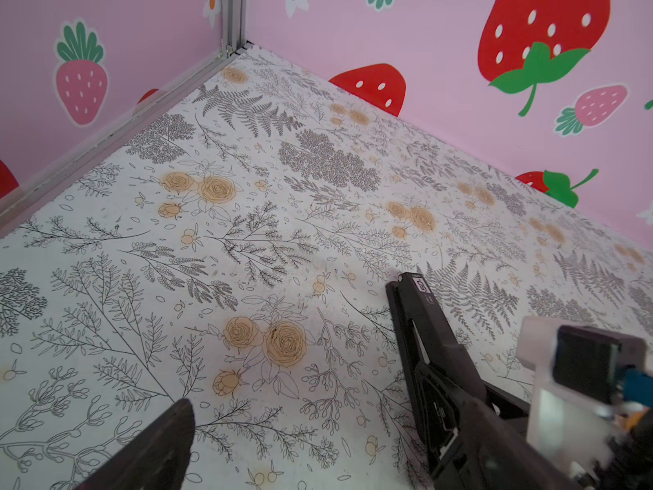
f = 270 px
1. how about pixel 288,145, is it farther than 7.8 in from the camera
yes
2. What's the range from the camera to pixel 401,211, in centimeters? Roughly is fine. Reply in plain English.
Relative to the camera, pixel 401,211 sits at a depth of 40 cm.
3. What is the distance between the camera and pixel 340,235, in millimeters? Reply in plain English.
The z-distance from the camera to pixel 340,235 is 339 mm.
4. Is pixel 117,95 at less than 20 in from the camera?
yes
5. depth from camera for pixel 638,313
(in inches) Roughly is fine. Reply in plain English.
The camera sees pixel 638,313 at a depth of 17 in.
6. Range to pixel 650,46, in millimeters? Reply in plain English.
The z-distance from the camera to pixel 650,46 is 422 mm.
